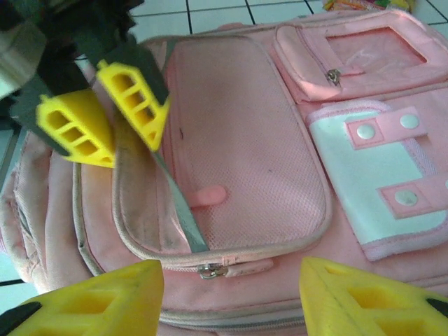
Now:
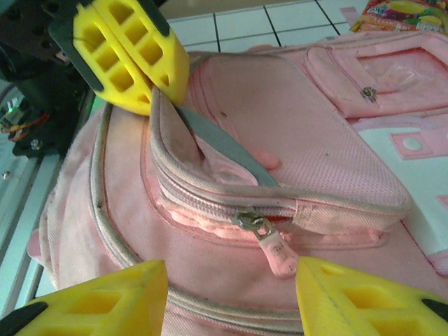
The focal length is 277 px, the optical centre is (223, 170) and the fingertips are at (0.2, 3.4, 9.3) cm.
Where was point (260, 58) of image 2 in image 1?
[229, 39]
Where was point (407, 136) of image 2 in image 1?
[363, 123]
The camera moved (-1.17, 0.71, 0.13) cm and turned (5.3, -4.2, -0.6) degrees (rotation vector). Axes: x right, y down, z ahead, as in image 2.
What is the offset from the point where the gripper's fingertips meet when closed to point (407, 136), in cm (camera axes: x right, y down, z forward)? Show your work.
Same point in image 1: (363, 123)
Lens distortion: too large to triangulate
Estimated depth ≈ 21.0 cm
Right of the camera ≈ 14.1 cm
Down from the camera ≈ -2.7 cm
Offset = (right, down, depth) − fingertips = (14.1, -2.7, 21.0) − (0.2, 3.4, 9.3) = (13.9, -6.1, 11.7) cm
If I closed now, would that point be between the fingertips? no
